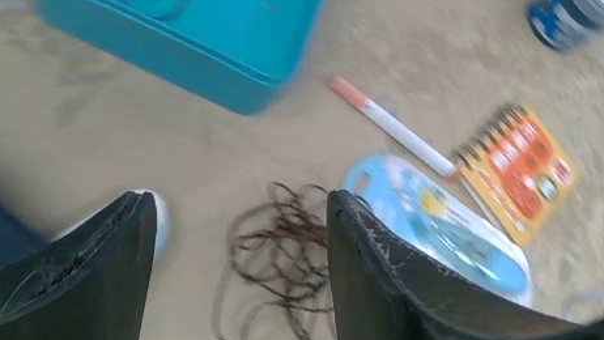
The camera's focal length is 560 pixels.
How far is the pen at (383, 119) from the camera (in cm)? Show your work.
Real size ≈ 12.1 cm
Opposite edges: (333, 80), (455, 176)
Apparent size = √((455 − 333)² + (176 − 80)²) = 155 px
Depth = focal length × real size ÷ apparent size = 560 × 12.1 ÷ 155 = 43.7 cm
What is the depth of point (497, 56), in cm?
51.7
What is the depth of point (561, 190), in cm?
46.9
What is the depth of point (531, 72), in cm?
52.4
